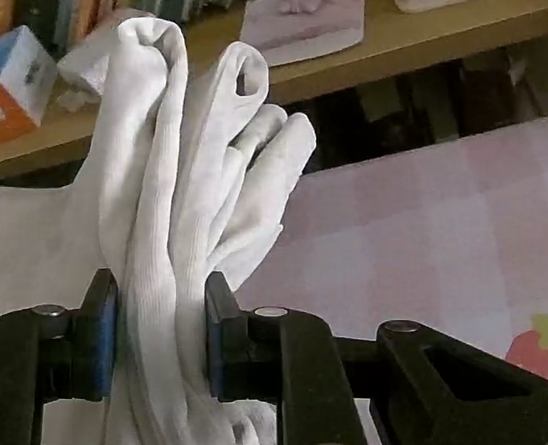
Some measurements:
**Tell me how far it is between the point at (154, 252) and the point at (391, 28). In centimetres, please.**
roughly 17.2 cm

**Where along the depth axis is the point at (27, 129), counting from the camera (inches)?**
roughly 12.4 in

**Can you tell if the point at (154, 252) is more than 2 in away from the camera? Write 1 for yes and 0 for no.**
1

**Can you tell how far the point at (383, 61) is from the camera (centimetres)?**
roughly 24.8 cm

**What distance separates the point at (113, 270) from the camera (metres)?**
roughly 0.128 m

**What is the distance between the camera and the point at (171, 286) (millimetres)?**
roughly 123 mm

